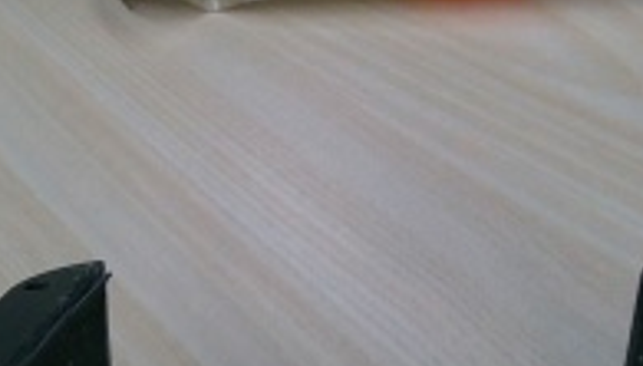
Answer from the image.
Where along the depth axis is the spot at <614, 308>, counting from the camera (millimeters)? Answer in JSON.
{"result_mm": 157}
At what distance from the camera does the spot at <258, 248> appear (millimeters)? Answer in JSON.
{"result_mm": 176}
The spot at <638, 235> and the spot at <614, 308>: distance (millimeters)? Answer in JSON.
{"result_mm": 20}
